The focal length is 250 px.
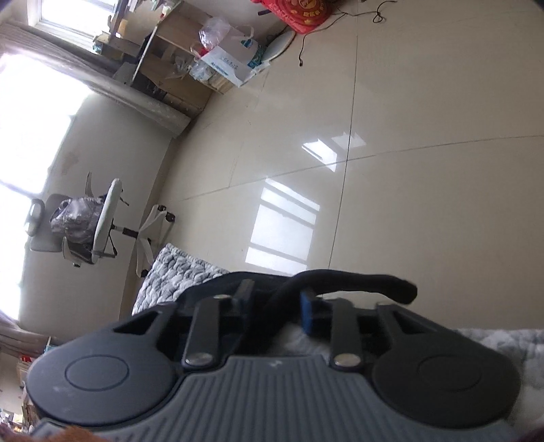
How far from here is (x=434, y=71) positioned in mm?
467

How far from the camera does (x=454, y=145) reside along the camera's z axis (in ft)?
1.318

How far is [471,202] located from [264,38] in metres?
1.542

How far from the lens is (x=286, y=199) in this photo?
761 millimetres

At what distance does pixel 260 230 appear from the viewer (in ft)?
2.650

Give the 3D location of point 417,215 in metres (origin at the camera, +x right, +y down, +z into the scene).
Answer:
(0.279, -0.022, 0.434)

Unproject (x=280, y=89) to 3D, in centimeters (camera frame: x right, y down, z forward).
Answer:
(3.3, -61.7, 102.0)

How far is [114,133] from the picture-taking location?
175.0 cm

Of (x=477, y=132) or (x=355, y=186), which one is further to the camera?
(x=355, y=186)

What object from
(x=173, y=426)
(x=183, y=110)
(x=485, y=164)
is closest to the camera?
(x=173, y=426)

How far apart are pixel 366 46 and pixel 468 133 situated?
1.769ft

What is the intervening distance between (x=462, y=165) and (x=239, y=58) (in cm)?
130.9

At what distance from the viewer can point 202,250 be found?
107.3 cm

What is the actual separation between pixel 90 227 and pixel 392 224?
1.515 metres

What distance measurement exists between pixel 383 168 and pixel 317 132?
291 mm

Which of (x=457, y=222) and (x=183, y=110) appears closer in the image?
(x=457, y=222)

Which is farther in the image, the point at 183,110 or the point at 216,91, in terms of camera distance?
the point at 183,110

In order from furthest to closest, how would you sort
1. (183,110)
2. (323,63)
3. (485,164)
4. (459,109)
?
(183,110) > (323,63) > (459,109) > (485,164)

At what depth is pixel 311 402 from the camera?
1.70 inches

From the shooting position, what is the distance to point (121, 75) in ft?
5.087

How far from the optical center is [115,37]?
142.8 centimetres

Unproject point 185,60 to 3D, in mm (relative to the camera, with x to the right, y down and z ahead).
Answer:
(-682, -1298, 1574)

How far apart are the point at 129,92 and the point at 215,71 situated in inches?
30.99
